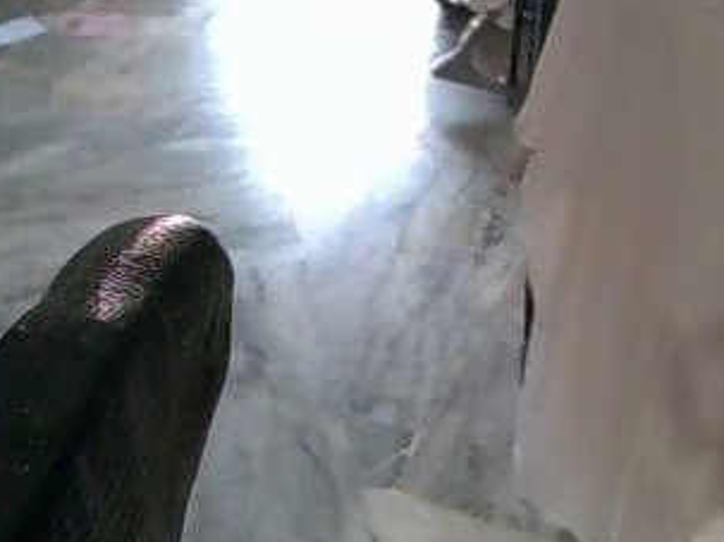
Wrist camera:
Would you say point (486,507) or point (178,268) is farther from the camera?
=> point (486,507)
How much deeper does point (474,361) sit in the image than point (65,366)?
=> 119.2 cm
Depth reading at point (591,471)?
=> 81.9 cm
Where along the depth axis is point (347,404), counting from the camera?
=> 120.7 cm
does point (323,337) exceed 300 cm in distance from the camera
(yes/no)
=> no
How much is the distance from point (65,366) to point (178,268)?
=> 2.0 cm
